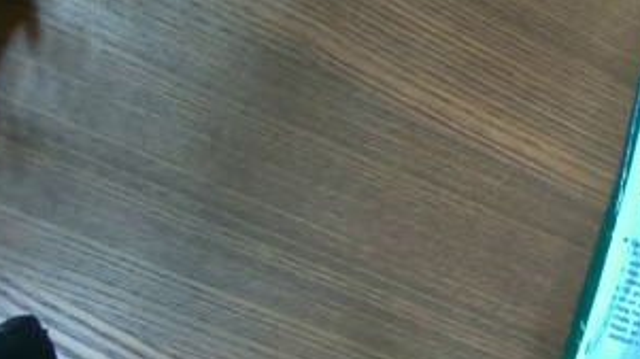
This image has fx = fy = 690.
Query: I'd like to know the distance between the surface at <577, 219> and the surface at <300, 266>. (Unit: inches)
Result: Roughly 4.3in.
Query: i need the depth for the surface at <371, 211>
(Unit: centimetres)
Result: I'd estimate 26.6cm.
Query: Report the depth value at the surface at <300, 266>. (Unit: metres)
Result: The surface at <300, 266> sits about 0.267m away.
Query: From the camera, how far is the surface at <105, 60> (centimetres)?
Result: Close to 26.7cm.
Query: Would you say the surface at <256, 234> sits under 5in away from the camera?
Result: no
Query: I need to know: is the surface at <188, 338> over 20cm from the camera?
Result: yes
